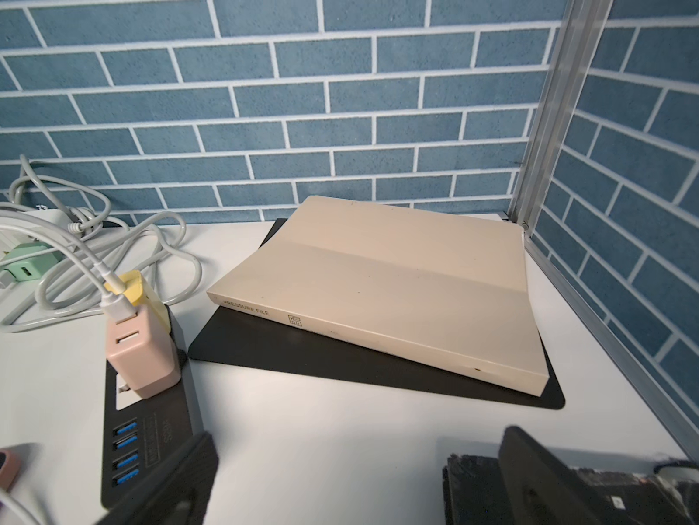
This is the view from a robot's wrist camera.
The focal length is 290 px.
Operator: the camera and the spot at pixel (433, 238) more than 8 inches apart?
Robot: yes
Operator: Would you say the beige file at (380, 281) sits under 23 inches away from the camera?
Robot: yes
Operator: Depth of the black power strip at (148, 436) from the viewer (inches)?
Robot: 6.9
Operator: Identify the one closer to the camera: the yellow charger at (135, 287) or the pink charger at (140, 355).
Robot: pink charger
